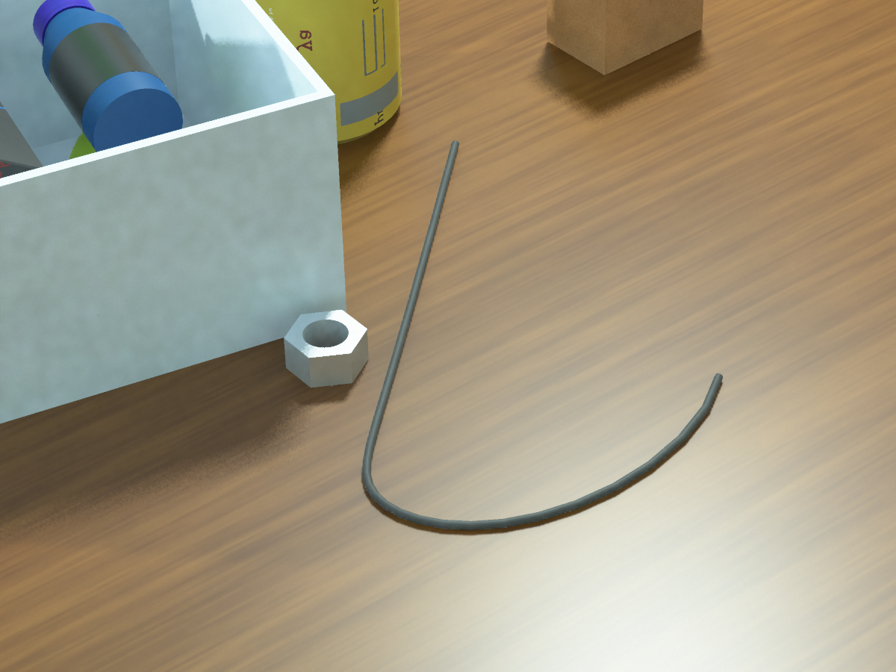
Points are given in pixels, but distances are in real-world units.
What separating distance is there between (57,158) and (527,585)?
1.255ft

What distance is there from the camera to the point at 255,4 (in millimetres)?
1240

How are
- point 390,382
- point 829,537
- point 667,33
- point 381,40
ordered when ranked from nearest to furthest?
point 829,537 < point 390,382 < point 381,40 < point 667,33

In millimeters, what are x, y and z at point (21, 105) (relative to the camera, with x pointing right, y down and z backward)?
(-208, -112, -1346)

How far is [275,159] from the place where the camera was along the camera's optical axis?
118.4 centimetres

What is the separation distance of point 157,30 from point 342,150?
108mm

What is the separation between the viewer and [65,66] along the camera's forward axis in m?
1.24

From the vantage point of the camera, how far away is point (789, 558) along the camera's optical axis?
43.99 inches

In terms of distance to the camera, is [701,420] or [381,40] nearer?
[701,420]

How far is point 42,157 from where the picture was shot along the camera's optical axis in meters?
1.36

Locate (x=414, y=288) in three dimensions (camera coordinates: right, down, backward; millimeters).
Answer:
(-15, -22, -1262)

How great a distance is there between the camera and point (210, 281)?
1205 mm

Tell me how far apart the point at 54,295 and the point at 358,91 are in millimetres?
235

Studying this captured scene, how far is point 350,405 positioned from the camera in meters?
1.20

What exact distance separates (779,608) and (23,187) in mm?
352

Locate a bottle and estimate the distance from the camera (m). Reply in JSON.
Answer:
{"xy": [102, 75], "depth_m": 1.224}

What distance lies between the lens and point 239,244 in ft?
3.94

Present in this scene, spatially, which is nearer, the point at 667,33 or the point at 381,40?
the point at 381,40
